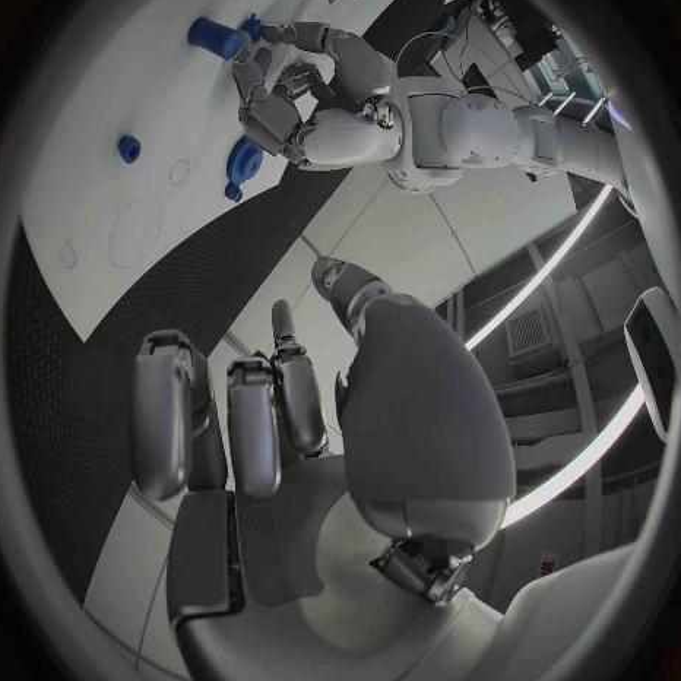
(1) distance from camera to pixel (225, 256)? (in meters) Just the number.
Solution: 0.376
(2) distance from camera to pixel (227, 339)? (in meters) Just the number.
Solution: 1.232
(3) For this image, is the camera closer to pixel (284, 195) or not, when compared with pixel (164, 301)? (Y/N)
Solution: N
